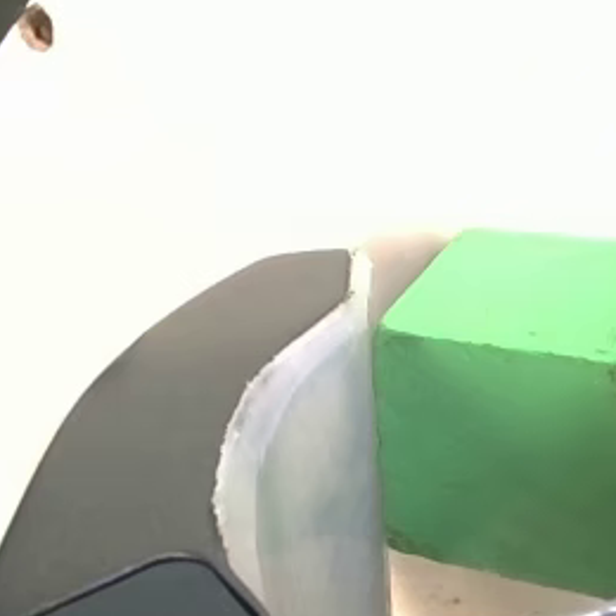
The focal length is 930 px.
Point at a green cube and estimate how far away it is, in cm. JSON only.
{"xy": [522, 358], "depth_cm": 12.1}
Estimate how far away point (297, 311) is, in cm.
10.2
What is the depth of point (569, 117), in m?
0.14
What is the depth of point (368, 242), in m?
0.17
